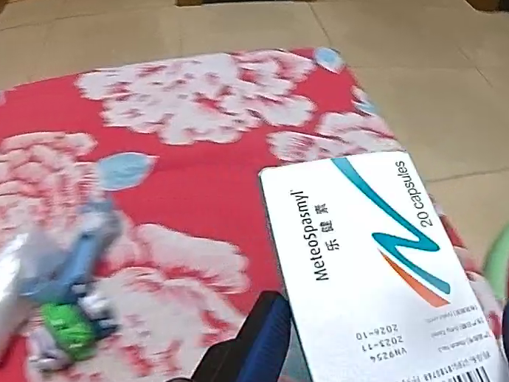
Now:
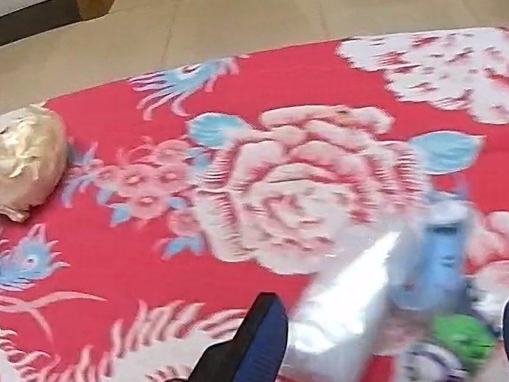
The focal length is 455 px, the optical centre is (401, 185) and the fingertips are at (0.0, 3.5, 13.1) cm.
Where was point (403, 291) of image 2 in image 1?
[32, 284]
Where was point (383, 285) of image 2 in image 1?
[14, 278]
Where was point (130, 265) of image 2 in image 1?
out of view
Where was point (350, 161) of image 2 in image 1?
[50, 179]
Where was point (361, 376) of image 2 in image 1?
[3, 348]
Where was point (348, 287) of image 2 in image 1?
out of view
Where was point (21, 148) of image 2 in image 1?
out of view
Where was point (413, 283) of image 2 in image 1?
[49, 279]
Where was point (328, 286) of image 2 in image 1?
out of view
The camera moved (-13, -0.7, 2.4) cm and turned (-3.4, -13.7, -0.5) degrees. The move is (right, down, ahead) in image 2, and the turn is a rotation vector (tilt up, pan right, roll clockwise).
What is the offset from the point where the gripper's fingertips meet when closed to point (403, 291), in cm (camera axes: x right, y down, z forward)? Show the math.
In image 1: (32, 284)
Lens distortion: too large to triangulate
Estimated depth ~ 16.5 cm
Right of the camera = (x - centre x) * depth / focal length = (403 - 401) * 16.5 / 455 = 0.1 cm
Down from the camera = (y - centre y) * depth / focal length = (291 - 185) * 16.5 / 455 = 3.8 cm
From the fingertips = (right, down, depth) - fingertips = (0.1, 3.8, 16.5) - (0.0, 3.5, 13.1) = (0.1, 0.3, 3.4) cm
Would closing now pinch that exact spot? no
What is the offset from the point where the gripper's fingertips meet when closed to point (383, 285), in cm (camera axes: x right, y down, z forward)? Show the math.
In image 1: (14, 278)
Lens distortion: too large to triangulate
Estimated depth ~ 16.2 cm
Right of the camera = (x - centre x) * depth / focal length = (383 - 401) * 16.2 / 455 = -0.6 cm
Down from the camera = (y - centre y) * depth / focal length = (285 - 185) * 16.2 / 455 = 3.6 cm
From the fingertips = (right, down, depth) - fingertips = (-0.6, 3.6, 16.2) - (0.0, 3.5, 13.1) = (-0.6, 0.1, 3.1) cm
Would closing now pinch that exact spot? no
